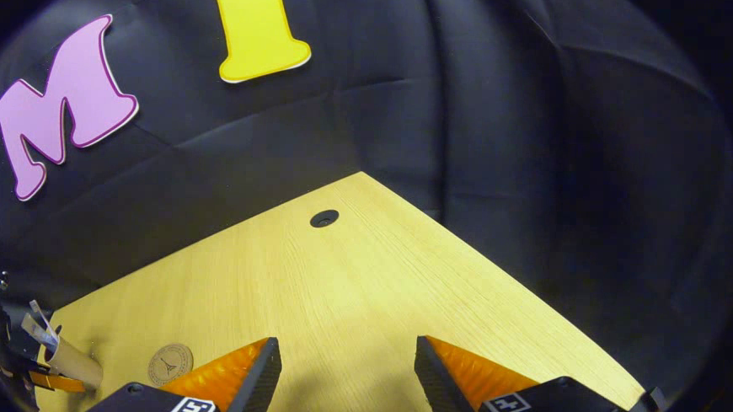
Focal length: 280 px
Could you estimate how far the spot at pixel (214, 52) is from the camera? I need it in centimetres. Write numbers in words. Thirty-three centimetres.
Is the gap between the camera and the spot at pixel (367, 302) smaller than 70 centimetres? (Y/N) Y.
Let me know the depth of the coaster at (169, 363). I need it in centimetres. Write numbers in words. Twenty-two centimetres.
Can you tell how far the spot at pixel (363, 179) is from the camera? I need it in centimetres. Write numbers in words. Fifty-seven centimetres.
How far is the spot at pixel (346, 269) from me, looking through this camera? I need it in centimetres. Write numbers in words. Thirty-four centimetres.
Tell me how far into the scene the spot at pixel (376, 319) sits, measured from the camera. I need it in centimetres. Write numbers in words. Twenty-six centimetres.
